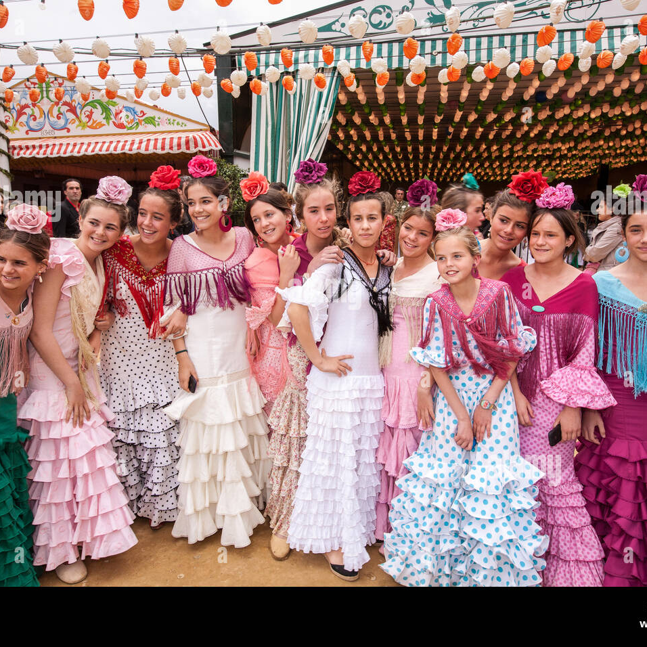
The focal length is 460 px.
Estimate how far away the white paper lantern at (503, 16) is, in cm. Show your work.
Edge pixels: (503, 2), (503, 28)
Actual size ≈ 26.8 cm
Size in pixels = 28 − 2 = 26 px
Depth = focal length × actual size ÷ size in pixels = 460 × 26.8 ÷ 26 = 474.2 cm
